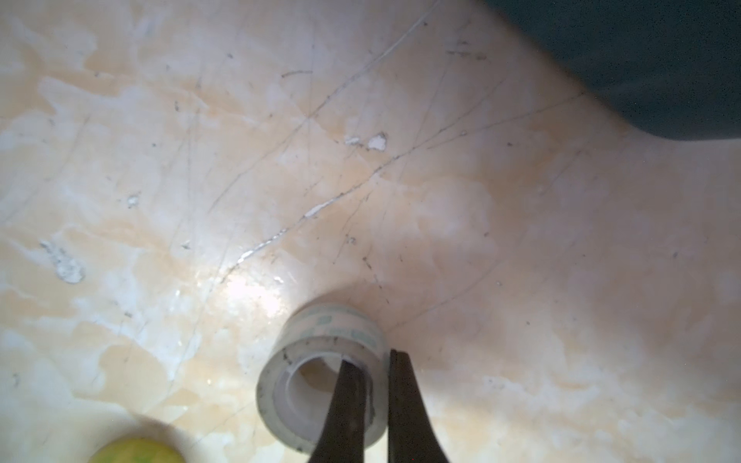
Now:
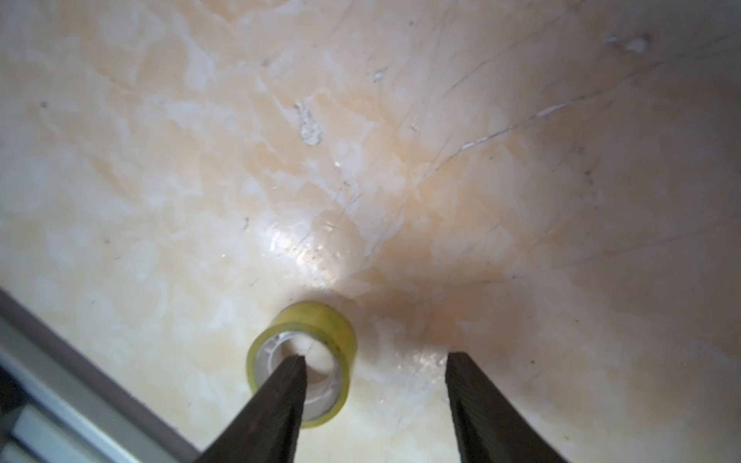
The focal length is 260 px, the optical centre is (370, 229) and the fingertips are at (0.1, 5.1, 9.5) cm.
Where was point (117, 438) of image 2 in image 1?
out of view
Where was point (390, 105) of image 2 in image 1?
[154, 228]
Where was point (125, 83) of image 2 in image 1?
out of view
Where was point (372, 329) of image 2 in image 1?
[199, 447]
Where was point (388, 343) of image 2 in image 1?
[221, 457]
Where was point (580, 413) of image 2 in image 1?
out of view
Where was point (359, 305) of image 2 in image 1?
[179, 428]
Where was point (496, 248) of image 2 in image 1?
[299, 342]
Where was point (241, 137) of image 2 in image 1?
out of view
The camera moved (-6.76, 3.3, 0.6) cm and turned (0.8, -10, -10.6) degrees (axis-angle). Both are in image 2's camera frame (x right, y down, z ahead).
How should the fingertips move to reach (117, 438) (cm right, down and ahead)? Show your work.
In image 1: out of view, so can't triangulate
Estimated depth ≈ 13.7 cm
Right of the camera ≈ -13.4 cm
Down from the camera ≈ 10.3 cm
Offset = (right, down, depth) − fingertips = (-13.4, 10.3, 13.7) − (0.1, 5.1, 9.5) = (-13.5, 5.2, 4.2) cm
Between the fingers? no
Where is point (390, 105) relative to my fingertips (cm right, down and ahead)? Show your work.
In image 1: (154, 228)
Lens distortion: small
Without the rotation = (154, 228) rotated by (-0.8, 10, 10.6) degrees = (224, 200)
Shift in x = 224 − 390 = -166 px
Pixels from centre = 224 − 370 = -146 px
Depth = (focal length × move right − pixels from centre × move ahead) ÷ shift = (260 × (-6.76) − (-146) × 0.6) ÷ (-166) = (-1757.6 − (-87.6)) ÷ (-166) = -1670 ÷ (-166) = 10.1 cm
Right of the camera ≈ 0.8 cm
Down from the camera ≈ -4.5 cm
Offset = (right, down, depth) − fingertips = (0.8, -4.5, 10.1) − (0.1, 5.1, 9.5) = (0.7, -9.6, 0.6) cm
Between the fingers? no
